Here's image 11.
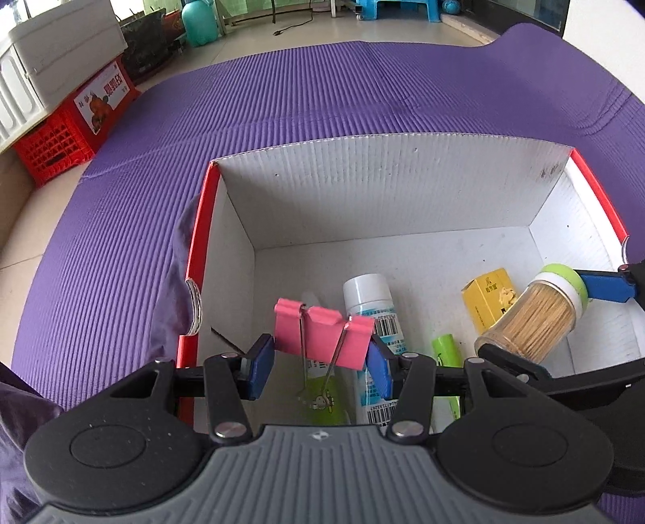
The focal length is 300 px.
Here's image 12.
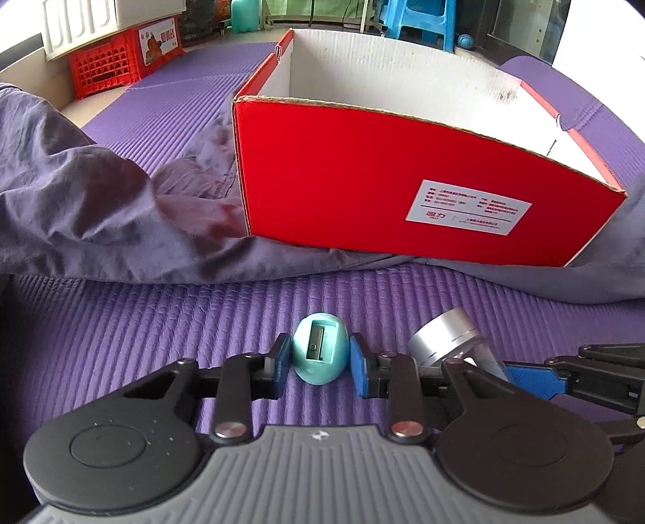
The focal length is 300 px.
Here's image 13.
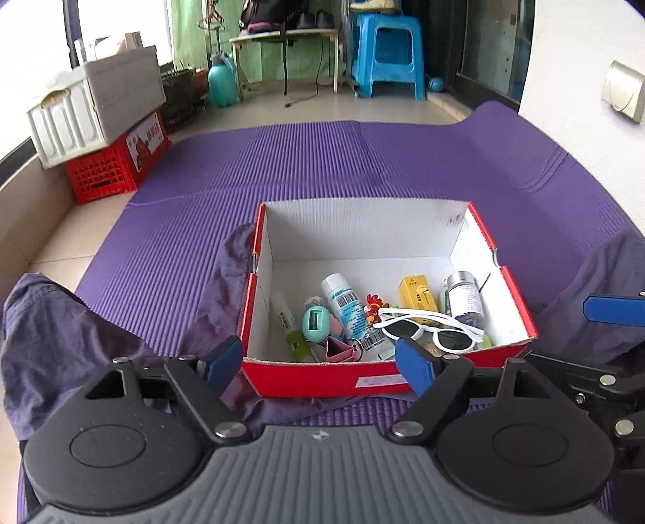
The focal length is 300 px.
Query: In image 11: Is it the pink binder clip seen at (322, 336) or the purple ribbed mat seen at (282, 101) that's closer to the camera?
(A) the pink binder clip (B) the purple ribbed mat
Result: (A)
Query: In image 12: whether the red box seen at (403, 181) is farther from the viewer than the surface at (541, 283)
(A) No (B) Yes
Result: (A)
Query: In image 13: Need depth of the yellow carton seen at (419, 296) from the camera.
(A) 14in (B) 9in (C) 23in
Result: (A)
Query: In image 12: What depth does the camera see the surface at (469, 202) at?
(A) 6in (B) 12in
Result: (A)
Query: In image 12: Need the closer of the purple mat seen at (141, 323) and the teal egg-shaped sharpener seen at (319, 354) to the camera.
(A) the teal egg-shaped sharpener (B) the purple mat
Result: (A)
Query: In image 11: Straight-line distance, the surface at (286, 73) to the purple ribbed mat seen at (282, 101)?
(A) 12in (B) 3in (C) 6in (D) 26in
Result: (C)
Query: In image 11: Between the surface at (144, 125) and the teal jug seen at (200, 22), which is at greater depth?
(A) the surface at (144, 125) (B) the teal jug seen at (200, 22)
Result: (B)
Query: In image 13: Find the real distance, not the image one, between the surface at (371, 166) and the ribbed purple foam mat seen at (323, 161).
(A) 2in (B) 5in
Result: (B)
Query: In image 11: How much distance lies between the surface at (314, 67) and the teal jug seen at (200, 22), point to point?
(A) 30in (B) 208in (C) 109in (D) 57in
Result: (A)
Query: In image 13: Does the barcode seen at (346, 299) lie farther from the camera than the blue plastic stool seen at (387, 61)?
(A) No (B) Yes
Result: (A)
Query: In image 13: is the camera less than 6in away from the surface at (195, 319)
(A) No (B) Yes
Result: (A)
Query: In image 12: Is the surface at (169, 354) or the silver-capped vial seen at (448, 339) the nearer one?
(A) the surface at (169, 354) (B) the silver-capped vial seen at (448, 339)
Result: (B)
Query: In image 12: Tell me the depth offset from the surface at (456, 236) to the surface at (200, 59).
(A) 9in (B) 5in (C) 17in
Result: (C)
